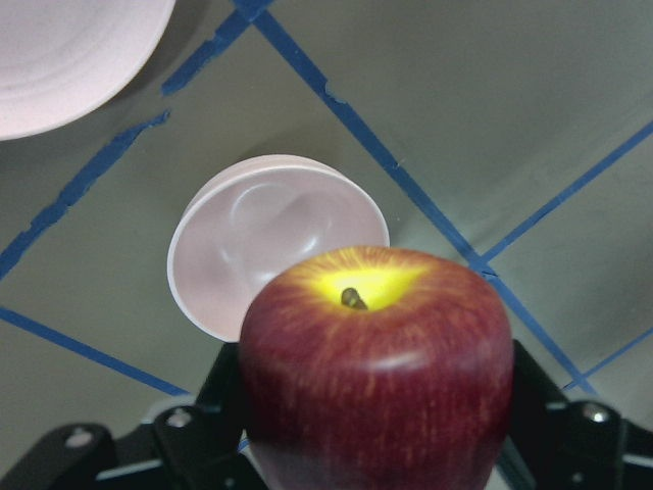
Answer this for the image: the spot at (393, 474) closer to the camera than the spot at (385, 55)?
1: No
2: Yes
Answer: 2
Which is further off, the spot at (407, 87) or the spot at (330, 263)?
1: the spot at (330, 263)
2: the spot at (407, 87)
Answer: 2
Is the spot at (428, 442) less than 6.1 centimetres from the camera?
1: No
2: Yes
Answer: 1
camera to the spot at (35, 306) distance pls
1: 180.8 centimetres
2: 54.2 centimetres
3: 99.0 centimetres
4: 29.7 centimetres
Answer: 4
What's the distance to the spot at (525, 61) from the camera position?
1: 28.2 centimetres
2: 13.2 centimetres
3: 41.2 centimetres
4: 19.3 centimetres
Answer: 1
